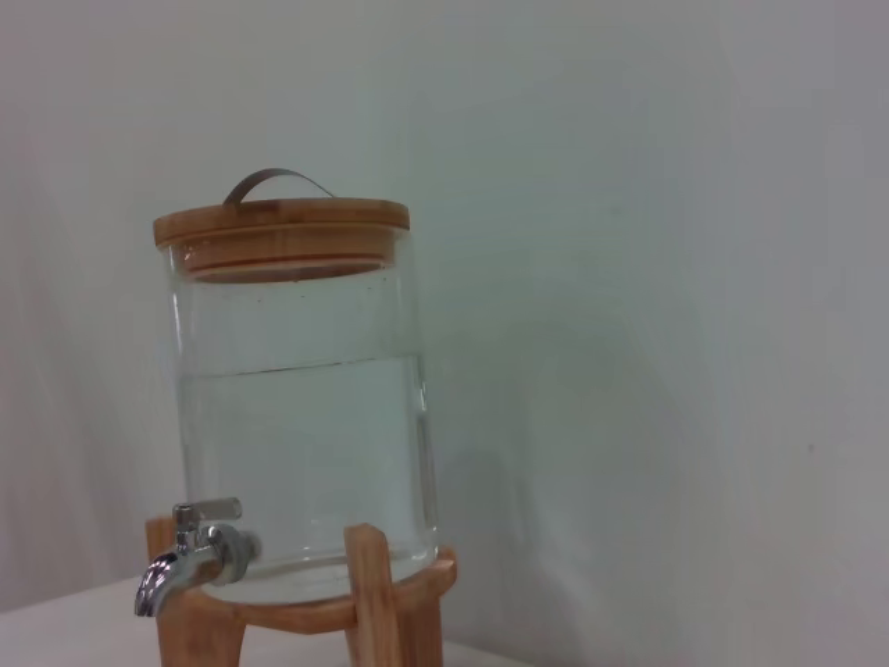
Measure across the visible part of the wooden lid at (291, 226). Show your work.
Actual size ≈ 14.3 cm
Endpoints: (154, 226), (409, 226)
Size in the image = 409 - 154 = 255 px
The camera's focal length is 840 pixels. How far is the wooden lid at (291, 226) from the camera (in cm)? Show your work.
Depth = focal length · actual size / size in the image = 840 · 14.3 / 255 = 47.1 cm
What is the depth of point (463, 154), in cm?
61.3
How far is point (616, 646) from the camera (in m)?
0.56
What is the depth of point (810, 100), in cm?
44.3
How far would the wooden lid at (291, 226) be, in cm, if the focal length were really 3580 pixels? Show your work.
Depth = focal length · actual size / size in the image = 3580 · 14.3 / 255 = 200.8 cm
